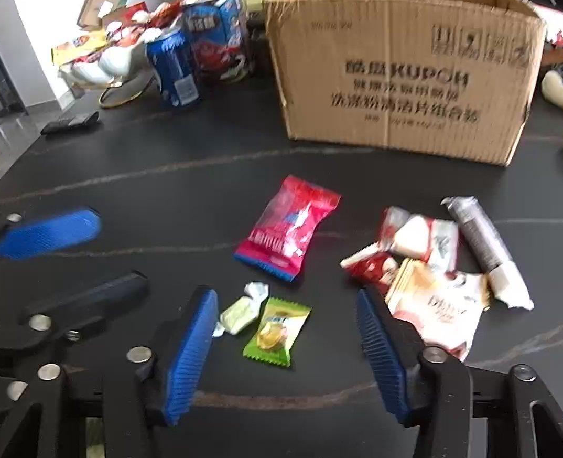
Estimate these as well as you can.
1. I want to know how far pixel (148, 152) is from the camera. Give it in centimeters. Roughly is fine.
The depth is 37 cm.
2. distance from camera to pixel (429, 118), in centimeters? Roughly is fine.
Somewhere near 25 cm.
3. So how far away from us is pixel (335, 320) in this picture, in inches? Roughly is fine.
Around 8 in.
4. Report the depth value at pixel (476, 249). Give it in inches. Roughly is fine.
The camera is 8 in from pixel (476, 249).
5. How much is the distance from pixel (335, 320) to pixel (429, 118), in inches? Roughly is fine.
Just about 7 in.
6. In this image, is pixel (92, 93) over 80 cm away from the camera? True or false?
false
